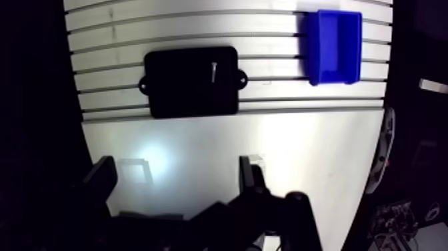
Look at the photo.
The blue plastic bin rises 2.9 inches from the table.
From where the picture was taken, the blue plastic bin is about 20.6 inches away.
